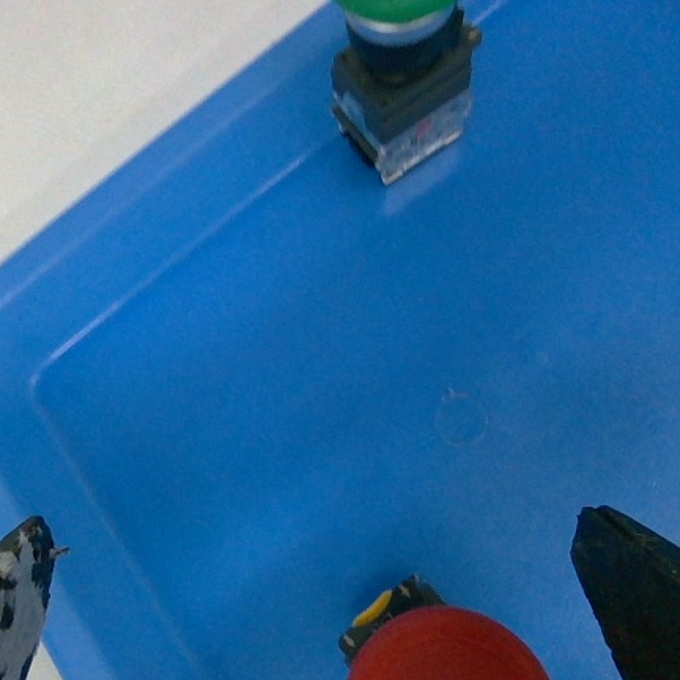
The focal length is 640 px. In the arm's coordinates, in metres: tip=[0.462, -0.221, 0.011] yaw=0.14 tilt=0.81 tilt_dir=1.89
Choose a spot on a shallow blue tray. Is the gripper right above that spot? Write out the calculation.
Shallow blue tray: at (285, 384)
Going straight down, the gripper lands at: (360, 548)
Error right in the image ≈ -0.021 m
Error up in the image ≈ 0.052 m
Image right, in the arm's axes = (cos(yaw), sin(yaw)) = (cos(0.14), sin(0.14)) = (0.990, 0.140)
Image up, in the arm's axes = (-sin(yaw), cos(yaw)) = (-0.140, 0.990)
Move = error right × image right + error up × image up = -0.021 × (0.990, 0.140) + 0.052 × (-0.140, 0.990) = (-0.028, 0.049) m
New position = tip + move = (0.462, -0.221) + (-0.028, 0.049) = (0.434, -0.172) m
Length of the move = √((-0.028)² + 0.049²) = 0.056 m
Lined up (within 0.02 m)? 0.056 ≥ 0.02, so no
